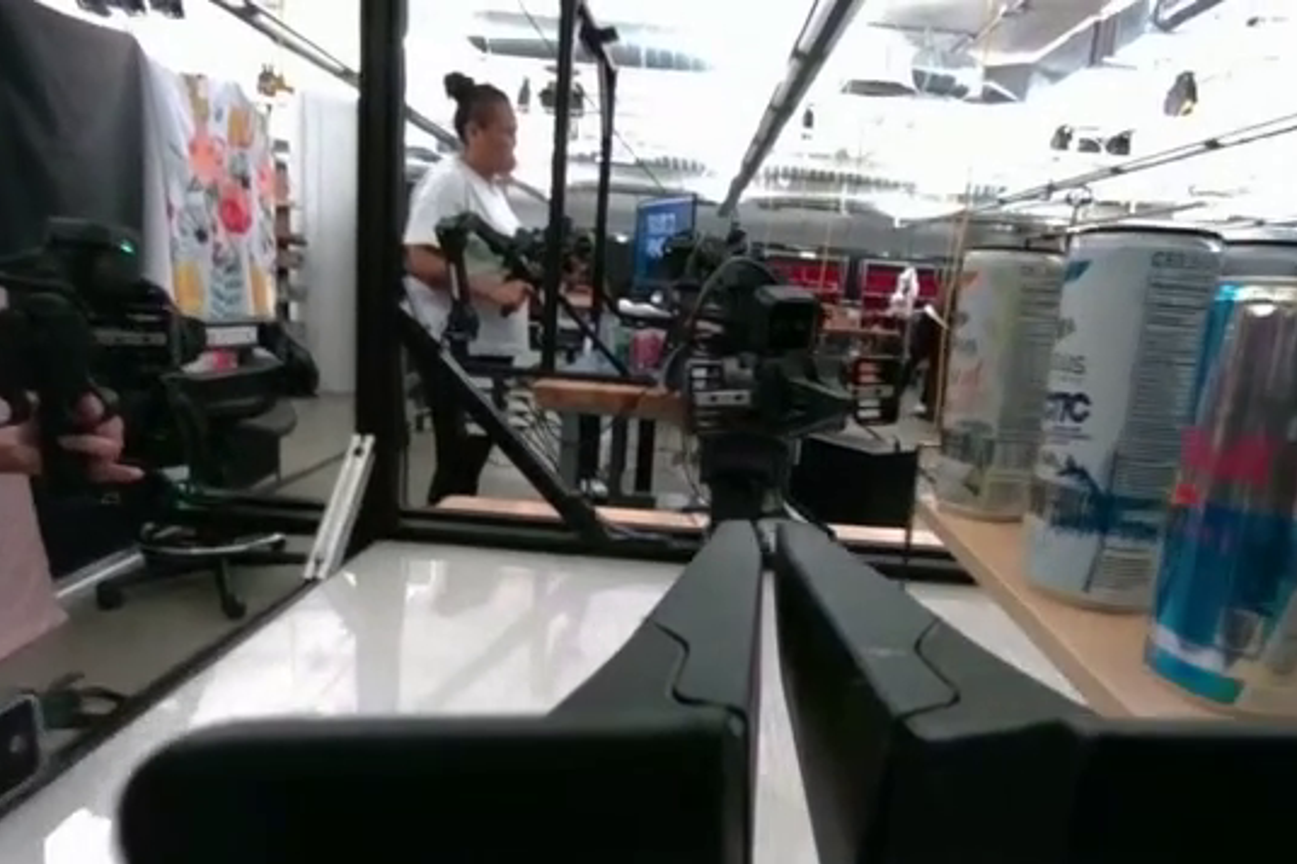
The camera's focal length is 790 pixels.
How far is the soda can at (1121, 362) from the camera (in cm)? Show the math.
Actual size ≈ 15.7 cm
Edges: (1071, 599), (1151, 227)
Size in pixels = sqrt((1151 - 1071)^2 + (599 - 227)^2) = 381 px
Distance from the camera = focal length * actual size / size in pixels = 790 * 15.7 / 381 = 32.6 cm
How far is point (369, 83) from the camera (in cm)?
71.7
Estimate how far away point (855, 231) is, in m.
4.836
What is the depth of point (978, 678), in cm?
6.3
